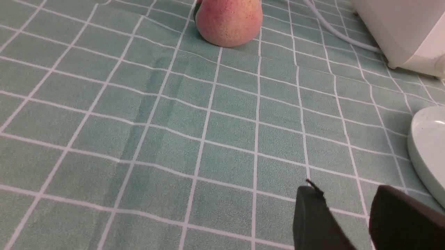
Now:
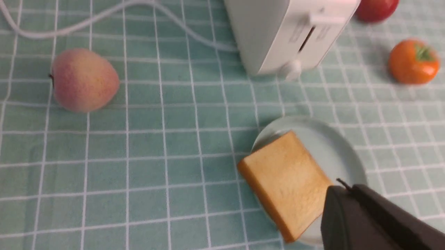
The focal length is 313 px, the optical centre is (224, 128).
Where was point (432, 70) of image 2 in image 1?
out of view
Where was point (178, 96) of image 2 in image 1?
[313, 65]
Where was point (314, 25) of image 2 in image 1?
out of view
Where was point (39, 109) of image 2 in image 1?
[173, 32]
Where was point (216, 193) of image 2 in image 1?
[369, 159]
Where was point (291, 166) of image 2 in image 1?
out of view
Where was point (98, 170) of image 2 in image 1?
[225, 95]
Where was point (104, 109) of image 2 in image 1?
[236, 52]
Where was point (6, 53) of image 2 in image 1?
out of view
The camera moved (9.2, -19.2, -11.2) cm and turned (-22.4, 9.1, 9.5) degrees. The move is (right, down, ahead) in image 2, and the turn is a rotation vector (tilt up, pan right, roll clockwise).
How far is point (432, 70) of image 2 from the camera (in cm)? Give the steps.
In image 1: out of view, so can't triangulate
Estimated depth ≈ 53.2 cm
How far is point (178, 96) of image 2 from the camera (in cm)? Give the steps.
In image 1: (313, 65)
Lens distortion: small
Without the rotation = (313, 65) rotated by (22.4, -9.1, -9.5) degrees = (248, -89)
Disparity in y = -89 − 96 = -185 px
Pixels from centre = -89 − 128 = -217 px
Depth = (focal length × move down − pixels from centre × move ahead) ÷ disparity = (313 × (-19.2) − (-217) × (-11.2)) ÷ (-185) = (-6009.6 − 2430.4) ÷ (-185) = -8440 ÷ (-185) = 45.6 cm
